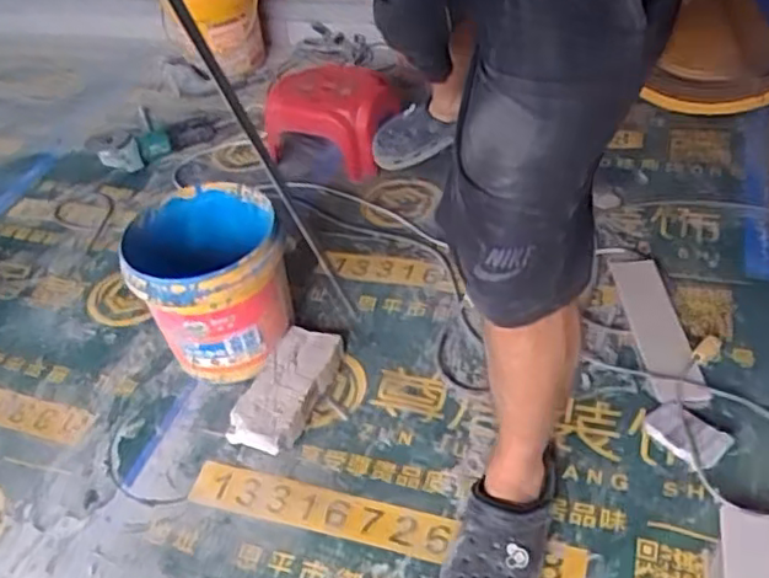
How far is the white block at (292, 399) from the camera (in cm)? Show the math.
Endpoints: (322, 332), (250, 448)
Real size ≈ 21.3 cm
Size in pixels = √((322 - 250)² + (448 - 332)²) = 137 px
Focal length ≈ 740 px
Distance from the camera = focal length · real size / size in pixels = 740 · 21.3 / 137 = 115.1 cm
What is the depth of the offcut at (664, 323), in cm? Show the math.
Endpoints: (626, 258), (687, 404)
Real size ≈ 25.1 cm
Size in pixels = √((687 - 626)² + (404 - 258)²) = 158 px
Distance from the camera = focal length · real size / size in pixels = 740 · 25.1 / 158 = 117.6 cm
